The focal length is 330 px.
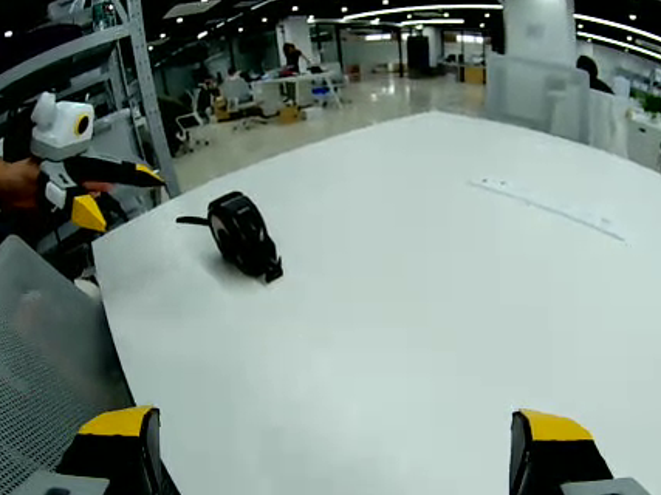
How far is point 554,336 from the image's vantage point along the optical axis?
0.231 metres

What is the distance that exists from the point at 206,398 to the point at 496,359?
0.233 metres

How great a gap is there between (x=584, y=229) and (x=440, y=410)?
1.108 feet

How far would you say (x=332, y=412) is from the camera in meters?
0.213

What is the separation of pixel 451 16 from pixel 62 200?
669.5cm

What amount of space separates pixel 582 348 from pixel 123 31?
127.5 cm

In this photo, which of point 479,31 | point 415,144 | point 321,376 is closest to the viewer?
point 321,376

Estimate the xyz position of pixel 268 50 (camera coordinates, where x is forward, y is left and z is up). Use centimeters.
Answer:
(540.7, 120.4, 378.5)

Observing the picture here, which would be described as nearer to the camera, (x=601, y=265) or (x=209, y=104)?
(x=601, y=265)

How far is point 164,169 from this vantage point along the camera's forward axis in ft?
3.426

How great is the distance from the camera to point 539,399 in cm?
18.8

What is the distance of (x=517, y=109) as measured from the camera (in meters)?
1.033

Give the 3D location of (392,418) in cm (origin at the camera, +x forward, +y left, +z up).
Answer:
(20.2, -4.2, -11.8)

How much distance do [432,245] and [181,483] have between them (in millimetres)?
340

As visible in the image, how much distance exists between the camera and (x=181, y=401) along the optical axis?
8.98 inches

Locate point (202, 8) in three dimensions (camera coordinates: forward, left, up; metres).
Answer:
(4.273, 2.258, 4.160)

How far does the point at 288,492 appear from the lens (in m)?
0.164

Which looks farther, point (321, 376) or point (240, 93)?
point (240, 93)

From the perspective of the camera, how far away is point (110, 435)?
76 millimetres

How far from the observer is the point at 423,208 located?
1.440 feet

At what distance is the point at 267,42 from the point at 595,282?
6626 millimetres

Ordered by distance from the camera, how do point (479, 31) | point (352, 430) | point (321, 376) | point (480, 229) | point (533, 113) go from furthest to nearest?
point (479, 31), point (533, 113), point (480, 229), point (321, 376), point (352, 430)
